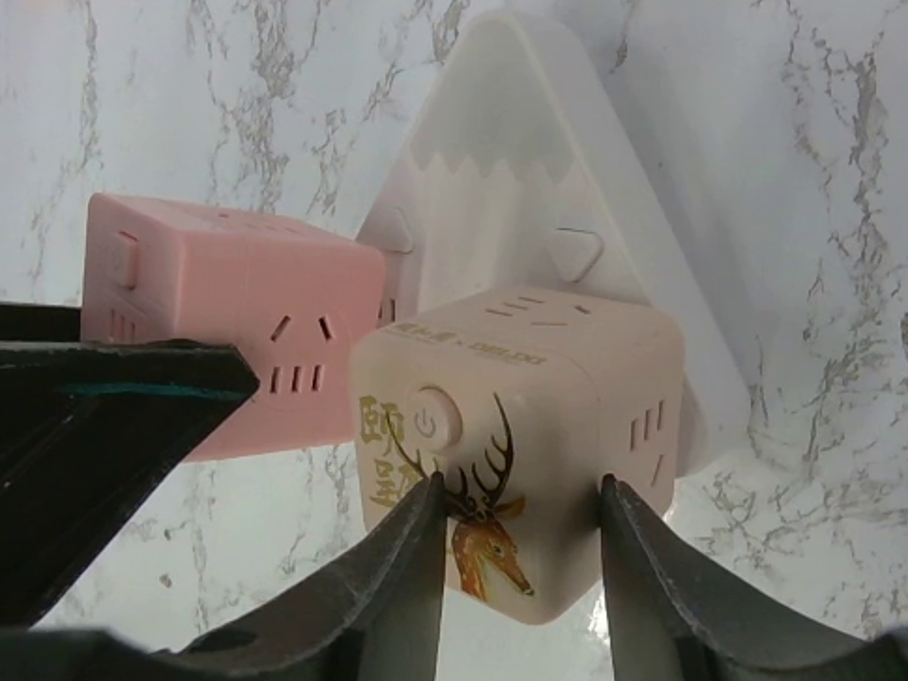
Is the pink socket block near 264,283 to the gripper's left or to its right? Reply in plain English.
To reach the pink socket block near 264,283, the hand has to go left.

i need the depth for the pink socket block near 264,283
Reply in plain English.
The distance from the camera to the pink socket block near 264,283 is 18.0 cm.

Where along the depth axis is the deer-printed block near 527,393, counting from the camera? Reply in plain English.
The range from the camera to the deer-printed block near 527,393 is 13.2 cm.

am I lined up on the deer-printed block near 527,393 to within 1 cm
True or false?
false

